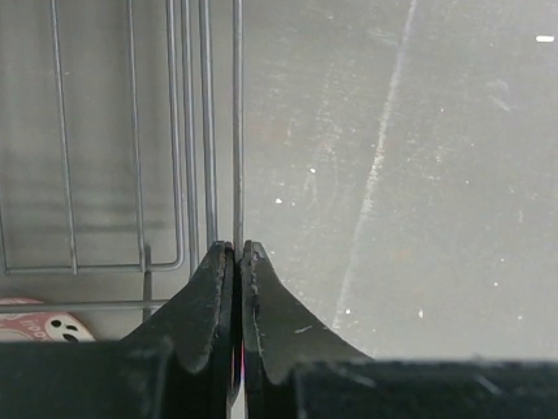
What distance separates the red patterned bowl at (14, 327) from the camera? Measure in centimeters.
The camera is 22.1 cm from the red patterned bowl at (14, 327).
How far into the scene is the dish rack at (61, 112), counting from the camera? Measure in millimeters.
The dish rack at (61, 112) sits about 222 mm away.
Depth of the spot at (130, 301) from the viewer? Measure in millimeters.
That's 245 mm.
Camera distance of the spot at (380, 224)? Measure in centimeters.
I'd estimate 25.2 cm.
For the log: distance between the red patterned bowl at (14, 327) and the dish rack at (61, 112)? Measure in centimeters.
10.0 cm
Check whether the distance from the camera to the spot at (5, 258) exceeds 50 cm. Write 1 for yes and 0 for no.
0
